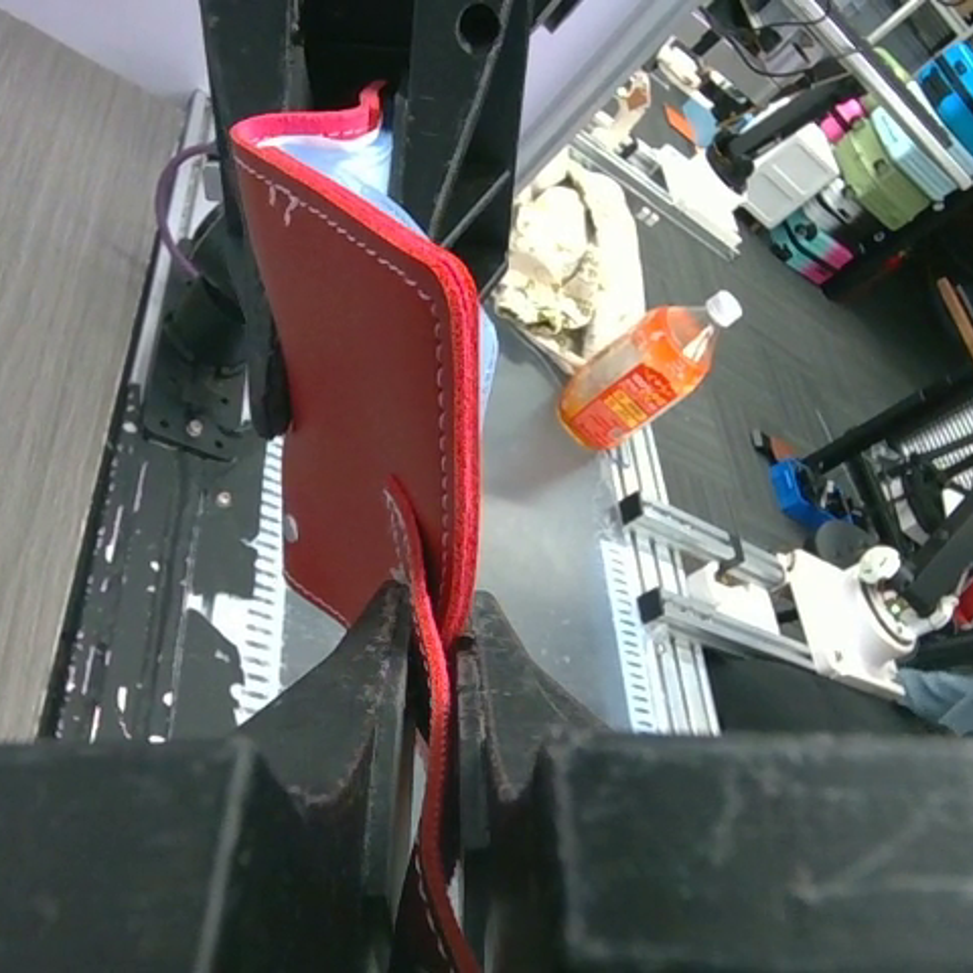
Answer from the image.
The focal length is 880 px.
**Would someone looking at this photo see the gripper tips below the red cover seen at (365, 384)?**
yes

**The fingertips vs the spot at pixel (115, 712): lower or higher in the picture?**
higher

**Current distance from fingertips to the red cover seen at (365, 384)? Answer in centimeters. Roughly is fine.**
4cm

